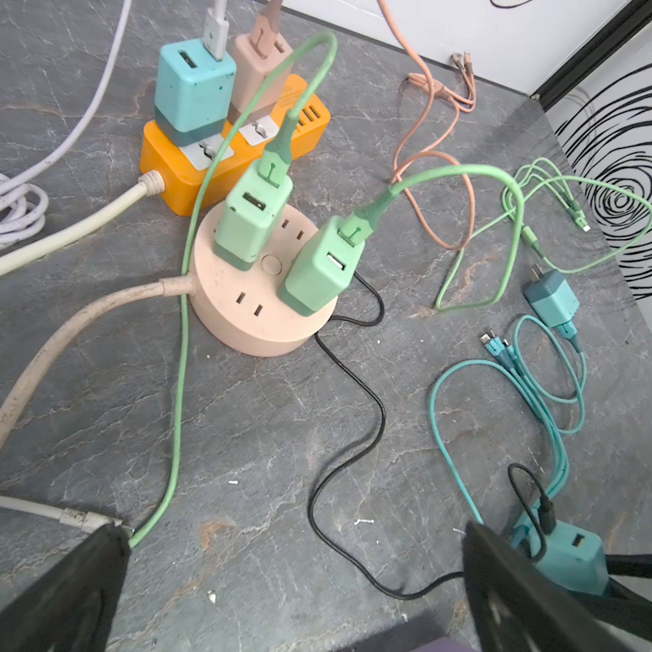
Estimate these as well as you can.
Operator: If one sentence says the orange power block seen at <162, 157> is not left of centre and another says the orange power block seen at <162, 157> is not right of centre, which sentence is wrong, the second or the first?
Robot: the first
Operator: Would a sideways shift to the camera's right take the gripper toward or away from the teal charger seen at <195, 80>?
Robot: away from
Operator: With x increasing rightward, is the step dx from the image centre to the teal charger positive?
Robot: no
